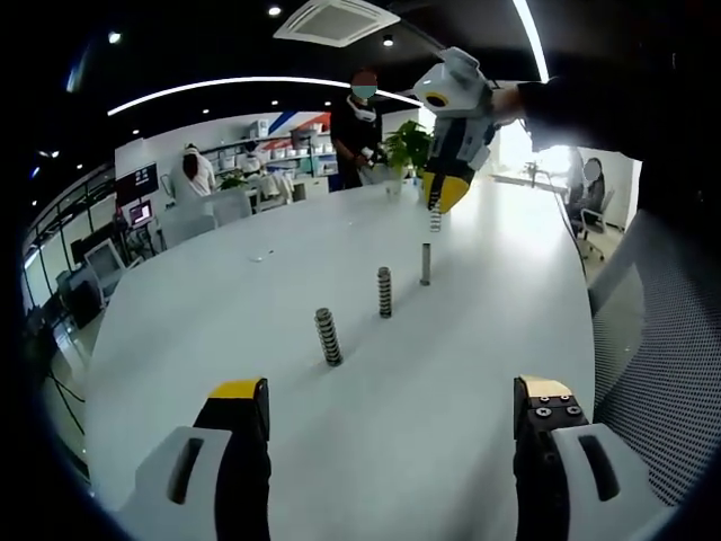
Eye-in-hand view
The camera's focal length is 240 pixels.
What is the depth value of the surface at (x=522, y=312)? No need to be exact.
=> 25 cm.
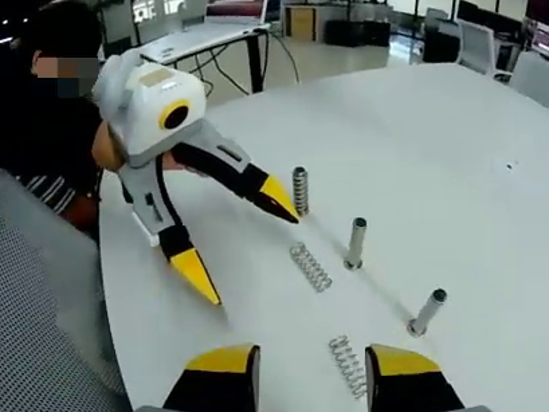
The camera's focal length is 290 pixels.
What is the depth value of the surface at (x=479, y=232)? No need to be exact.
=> 28 cm.
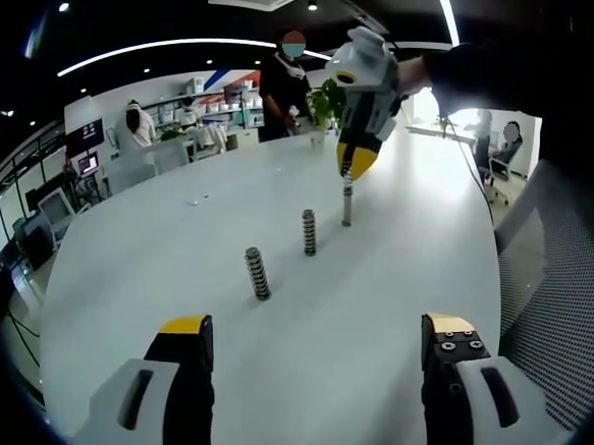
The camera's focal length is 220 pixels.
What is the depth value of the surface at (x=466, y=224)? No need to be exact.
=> 29 cm.
